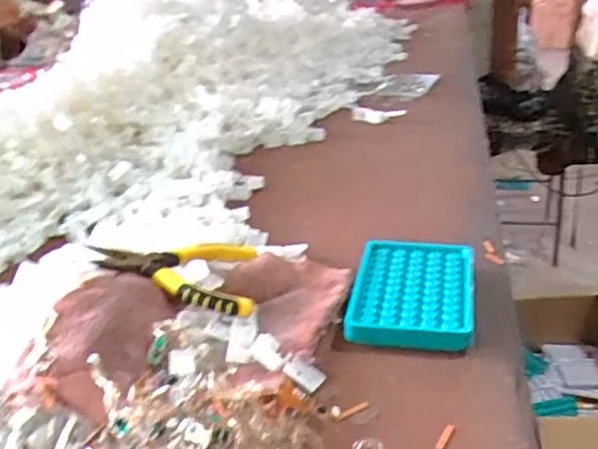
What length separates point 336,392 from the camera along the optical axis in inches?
17.92

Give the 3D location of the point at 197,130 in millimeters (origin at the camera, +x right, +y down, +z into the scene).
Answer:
(-147, -136, 919)

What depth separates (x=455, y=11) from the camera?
199.6cm

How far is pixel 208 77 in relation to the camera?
3.504 feet

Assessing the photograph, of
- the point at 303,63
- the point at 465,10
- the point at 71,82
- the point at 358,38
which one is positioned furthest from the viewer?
the point at 465,10

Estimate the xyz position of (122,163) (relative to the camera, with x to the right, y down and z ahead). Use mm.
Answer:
(-235, -81, 844)

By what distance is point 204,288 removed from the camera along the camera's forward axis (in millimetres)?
527

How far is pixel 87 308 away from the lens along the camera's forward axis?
48.2 centimetres

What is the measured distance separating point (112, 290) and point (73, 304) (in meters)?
0.031

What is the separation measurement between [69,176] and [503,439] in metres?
0.619

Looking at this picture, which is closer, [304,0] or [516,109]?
[304,0]

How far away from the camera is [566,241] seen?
6.683ft

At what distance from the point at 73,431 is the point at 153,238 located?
267mm

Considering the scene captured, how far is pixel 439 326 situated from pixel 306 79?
77.5 centimetres

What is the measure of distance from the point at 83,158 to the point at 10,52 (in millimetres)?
1249

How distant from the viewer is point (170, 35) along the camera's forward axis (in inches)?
42.26

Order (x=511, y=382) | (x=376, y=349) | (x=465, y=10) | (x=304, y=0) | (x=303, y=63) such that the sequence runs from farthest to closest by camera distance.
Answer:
(x=465, y=10) > (x=304, y=0) > (x=303, y=63) > (x=376, y=349) > (x=511, y=382)

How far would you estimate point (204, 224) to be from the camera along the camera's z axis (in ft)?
2.246

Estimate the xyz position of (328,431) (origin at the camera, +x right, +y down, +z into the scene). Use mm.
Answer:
(18, 125, 383)

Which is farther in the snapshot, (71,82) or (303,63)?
(303,63)

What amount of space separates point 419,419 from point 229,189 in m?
0.451

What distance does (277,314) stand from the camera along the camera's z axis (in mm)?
529

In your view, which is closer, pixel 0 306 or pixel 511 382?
pixel 511 382
